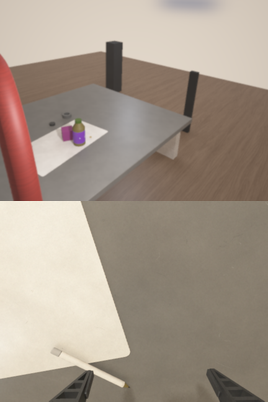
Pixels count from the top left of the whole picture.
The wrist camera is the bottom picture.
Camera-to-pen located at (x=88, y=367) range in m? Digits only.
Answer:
0.215
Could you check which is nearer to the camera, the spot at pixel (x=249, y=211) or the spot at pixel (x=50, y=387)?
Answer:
spot at pixel (x=249, y=211)
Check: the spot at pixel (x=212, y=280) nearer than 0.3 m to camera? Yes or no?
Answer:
Yes.
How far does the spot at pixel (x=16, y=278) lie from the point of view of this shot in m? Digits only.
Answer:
0.170
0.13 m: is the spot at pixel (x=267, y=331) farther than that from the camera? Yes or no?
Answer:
Yes.
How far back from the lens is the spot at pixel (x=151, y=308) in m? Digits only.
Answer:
0.184
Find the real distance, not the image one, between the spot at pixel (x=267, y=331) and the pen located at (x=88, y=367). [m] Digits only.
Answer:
0.231
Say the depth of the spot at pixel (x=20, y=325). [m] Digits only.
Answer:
0.196
